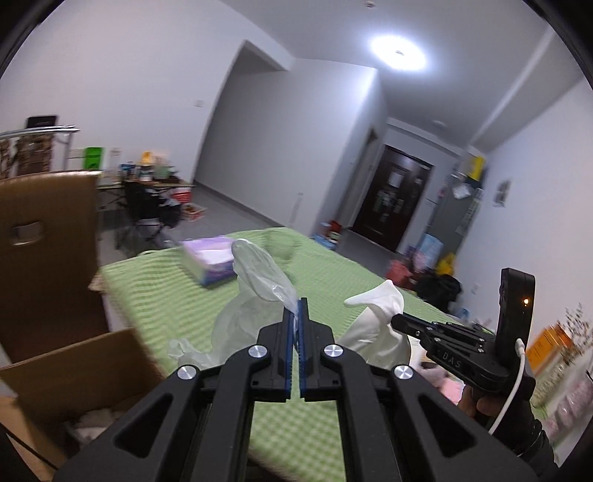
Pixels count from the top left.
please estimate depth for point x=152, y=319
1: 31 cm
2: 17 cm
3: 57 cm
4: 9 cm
1
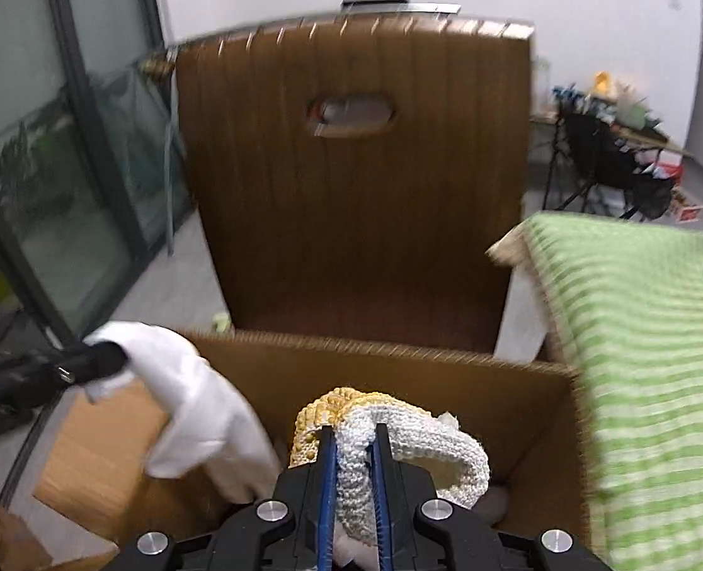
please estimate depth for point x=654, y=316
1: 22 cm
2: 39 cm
1
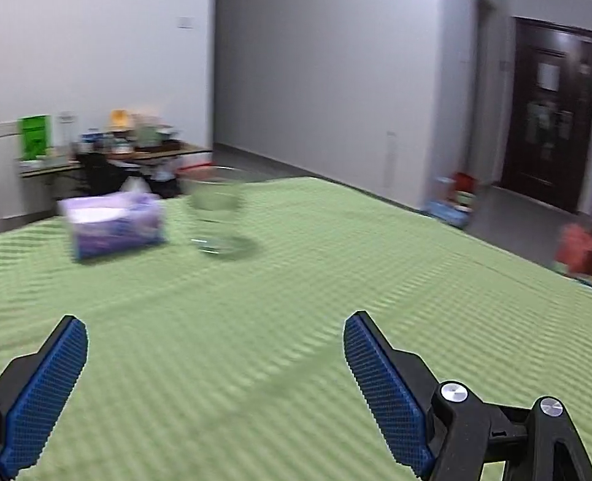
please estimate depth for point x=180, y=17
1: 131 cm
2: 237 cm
2
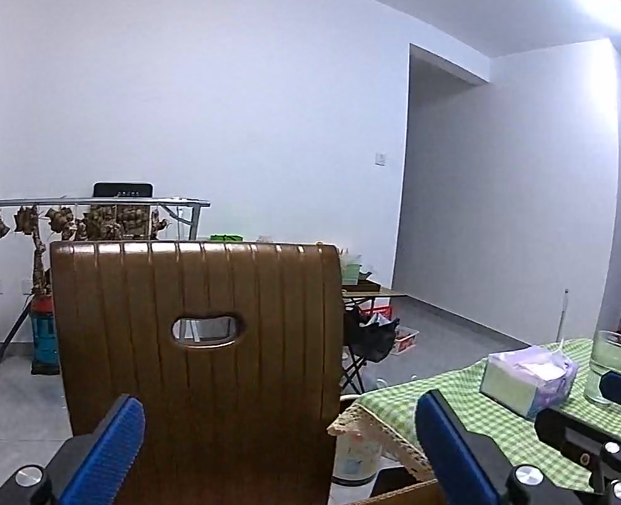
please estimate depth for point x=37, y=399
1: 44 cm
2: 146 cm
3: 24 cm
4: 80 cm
2
